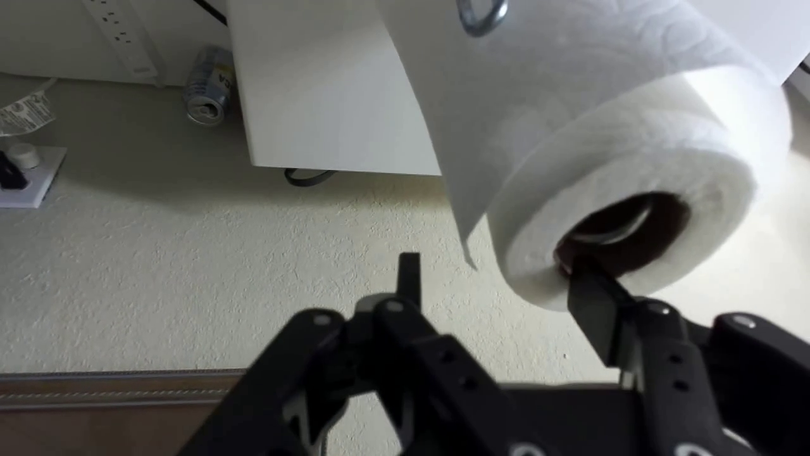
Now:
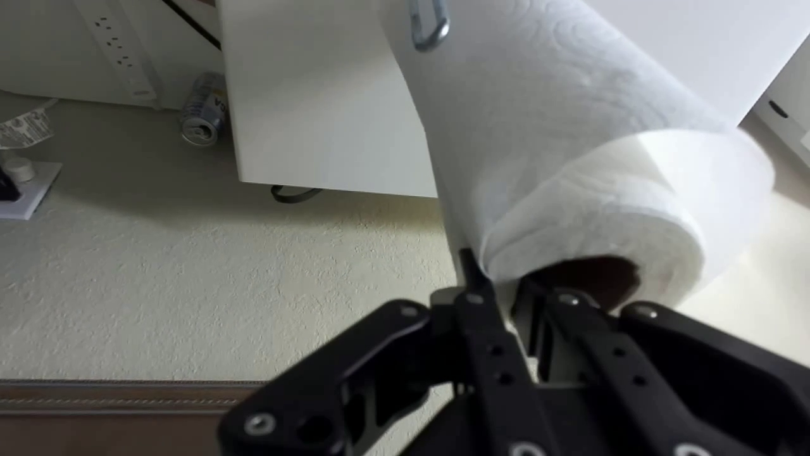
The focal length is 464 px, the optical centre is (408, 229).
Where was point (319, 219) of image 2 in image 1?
[332, 198]
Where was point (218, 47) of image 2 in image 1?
[222, 21]
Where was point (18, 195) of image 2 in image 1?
[25, 182]
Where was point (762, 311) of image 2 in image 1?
[786, 281]
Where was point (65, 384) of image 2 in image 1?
[90, 376]
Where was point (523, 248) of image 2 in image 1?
moved
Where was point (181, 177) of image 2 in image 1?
[190, 158]
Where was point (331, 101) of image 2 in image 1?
[346, 80]
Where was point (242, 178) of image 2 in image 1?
[254, 162]
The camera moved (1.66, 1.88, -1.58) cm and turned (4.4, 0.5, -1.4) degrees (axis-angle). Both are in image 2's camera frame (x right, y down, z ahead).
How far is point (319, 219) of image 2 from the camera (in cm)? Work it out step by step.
In image 1: (332, 198)
Lens distortion: small
With the camera's turn undone = (332, 198) rotated by (-4.4, -0.5, 1.4) degrees = (328, 232)
Parallax in y = 232 - 219 = 13 px
Pixels from centre = 232 - 229 = 3 px
Depth = (focal length × move down - pixels from centre × move ahead) / parallax = (464 × 1.88 - 3 × (-1.58)) / 13 = (872.32 - (-4.74)) / 13 = 877.06 / 13 = 67.5 cm
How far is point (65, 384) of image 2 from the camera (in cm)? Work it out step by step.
In image 1: (90, 376)
Lens distortion: small
With the camera's turn undone = (90, 376) rotated by (-4.4, -0.5, 1.4) degrees = (71, 409)
Parallax in y = 409 - 384 = 25 px
Pixels from centre = 409 - 229 = 180 px
Depth = (focal length × move down - pixels from centre × move ahead) / parallax = (464 × 1.88 - 180 × (-1.58)) / 25 = (872.32 - (-284.4)) / 25 = 1156.72 / 25 = 46.3 cm
